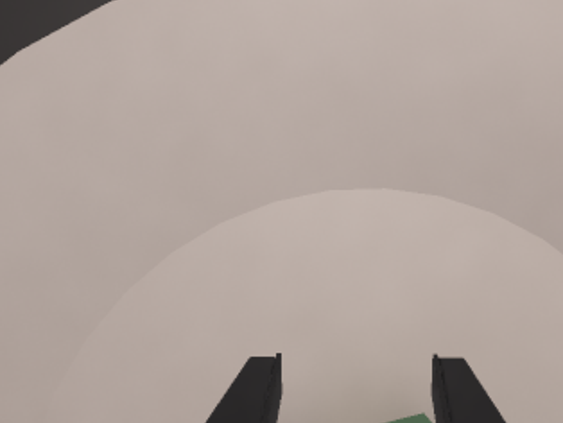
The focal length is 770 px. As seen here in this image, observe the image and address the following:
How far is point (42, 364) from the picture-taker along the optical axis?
0.185 metres

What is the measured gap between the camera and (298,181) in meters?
0.186

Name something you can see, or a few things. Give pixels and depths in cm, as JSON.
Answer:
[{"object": "plate", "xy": [357, 253], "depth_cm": 18.4}]

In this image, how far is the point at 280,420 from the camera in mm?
181

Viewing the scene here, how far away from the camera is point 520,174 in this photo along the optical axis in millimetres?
180

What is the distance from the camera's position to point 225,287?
0.609ft

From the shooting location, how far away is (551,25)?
0.580ft

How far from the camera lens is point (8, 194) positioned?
0.184m

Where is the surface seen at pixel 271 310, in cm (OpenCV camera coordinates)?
(-0.2, 2.3, 18.4)

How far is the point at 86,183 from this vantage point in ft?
0.605

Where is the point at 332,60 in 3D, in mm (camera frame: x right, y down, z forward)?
(12, -36, 183)

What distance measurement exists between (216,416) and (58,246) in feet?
0.264
